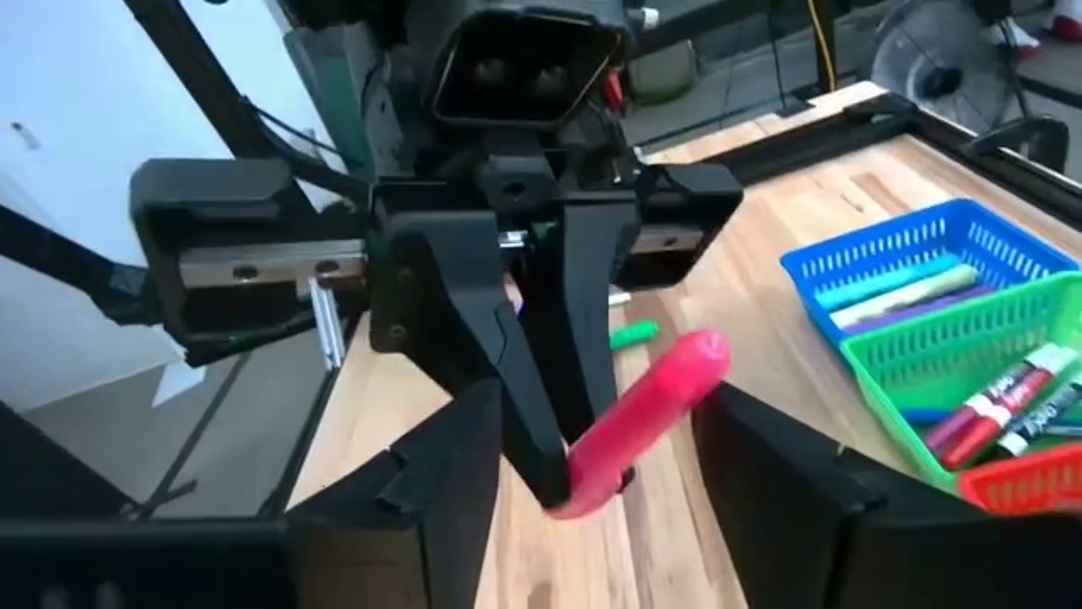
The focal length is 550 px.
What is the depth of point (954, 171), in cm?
55.7
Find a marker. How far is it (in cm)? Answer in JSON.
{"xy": [651, 420], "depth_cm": 9.9}
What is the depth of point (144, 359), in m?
2.81
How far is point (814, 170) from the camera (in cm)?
64.9
